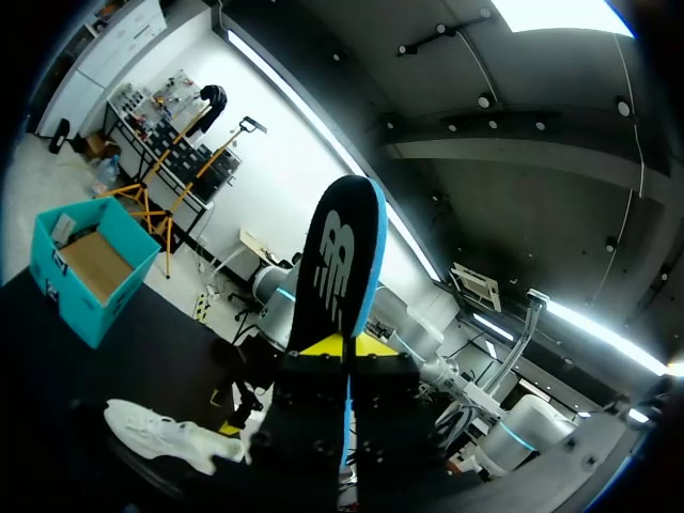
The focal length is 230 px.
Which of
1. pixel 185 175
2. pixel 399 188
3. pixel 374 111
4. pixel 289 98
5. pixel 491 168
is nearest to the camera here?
pixel 185 175

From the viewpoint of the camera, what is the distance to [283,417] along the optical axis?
61 millimetres

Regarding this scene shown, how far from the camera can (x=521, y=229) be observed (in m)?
2.773

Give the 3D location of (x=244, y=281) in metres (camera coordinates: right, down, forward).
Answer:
(-1.603, 0.470, 3.242)

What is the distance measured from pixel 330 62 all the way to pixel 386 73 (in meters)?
0.983

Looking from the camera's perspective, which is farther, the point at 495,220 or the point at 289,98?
the point at 495,220

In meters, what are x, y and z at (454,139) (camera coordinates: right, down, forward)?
(1.218, -1.267, 2.111)

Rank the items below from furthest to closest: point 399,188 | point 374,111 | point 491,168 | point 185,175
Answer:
point 399,188 > point 374,111 > point 491,168 > point 185,175

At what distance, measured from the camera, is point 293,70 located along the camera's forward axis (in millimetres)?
2434

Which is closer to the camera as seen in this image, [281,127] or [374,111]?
[281,127]

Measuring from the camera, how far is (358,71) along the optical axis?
2.568 metres

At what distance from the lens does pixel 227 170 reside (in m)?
2.406

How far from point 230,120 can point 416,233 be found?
359.3 centimetres

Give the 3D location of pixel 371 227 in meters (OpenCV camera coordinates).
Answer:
(0.012, -0.012, 0.107)

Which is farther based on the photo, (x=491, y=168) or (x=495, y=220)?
(x=495, y=220)

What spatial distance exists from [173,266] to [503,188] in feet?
14.224

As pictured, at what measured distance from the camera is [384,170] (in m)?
3.519

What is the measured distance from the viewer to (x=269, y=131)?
2.839 m

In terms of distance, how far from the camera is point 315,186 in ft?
11.148

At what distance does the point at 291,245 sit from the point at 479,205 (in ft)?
10.480

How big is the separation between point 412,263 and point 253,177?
3.578 m

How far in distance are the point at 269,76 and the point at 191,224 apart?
7.988 ft

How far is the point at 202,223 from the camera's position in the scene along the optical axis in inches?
109.96
